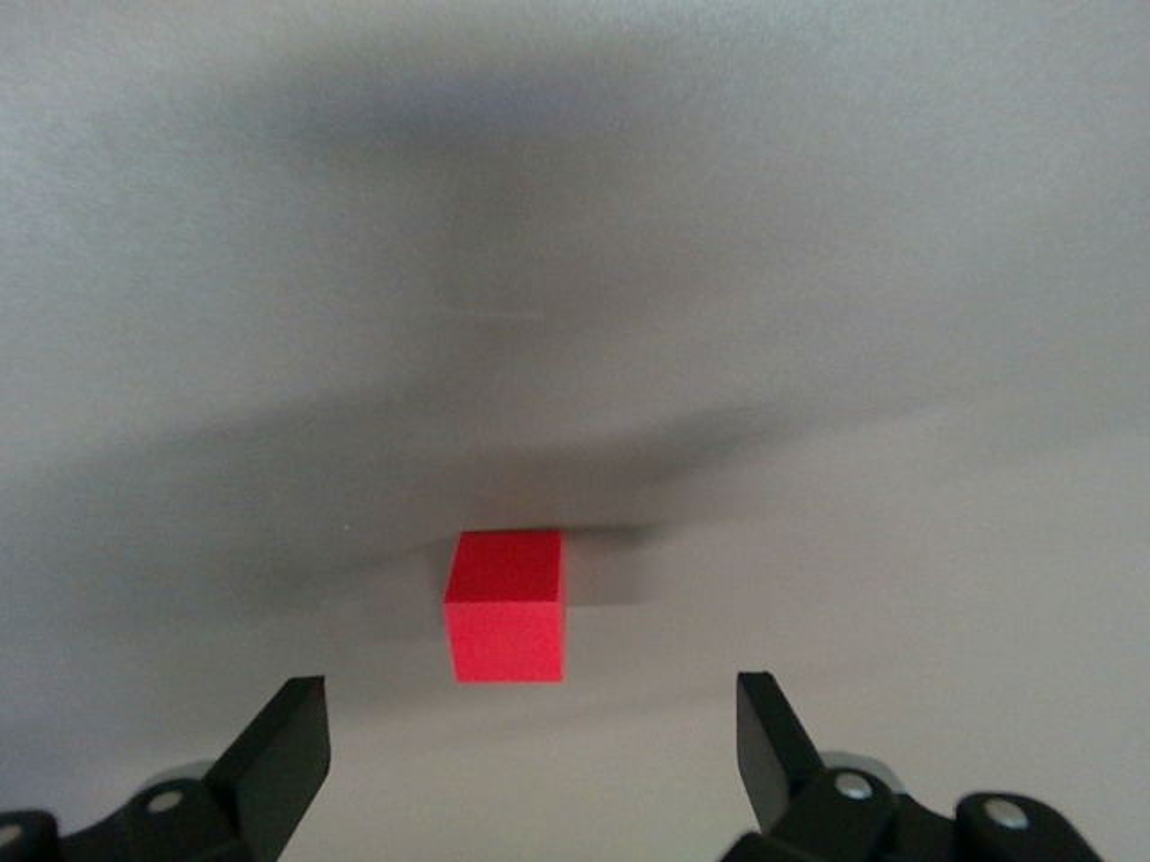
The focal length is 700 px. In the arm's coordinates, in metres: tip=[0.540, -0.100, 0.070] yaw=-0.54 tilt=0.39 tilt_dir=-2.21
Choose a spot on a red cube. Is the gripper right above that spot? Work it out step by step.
Red cube: pixel (505, 602)
Going straight down, the gripper lands at: (552, 504)
Gap right in the picture: about -0.012 m
Gap up in the picture: about -0.013 m
Picture right, in the arm's axes = (cos(yaw), sin(yaw)) = (cos(-0.54), sin(-0.54)) = (0.858, -0.514)
Picture up, in the arm's axes = (-sin(yaw), cos(yaw)) = (0.514, 0.858)
Move = gap right * picture right + gap up * picture up = -0.012 * (0.858, -0.514) + (-0.013) * (0.514, 0.858) = (-0.017, -0.005) m
New position = tip + move = (0.540, -0.100) + (-0.017, -0.005) = (0.523, -0.105) m
Distance to move = sqrt((-0.017)^2 + (-0.005)^2) = 0.018 m
Lined up (within 0.02 m)? 0.018 < 0.02, so yes
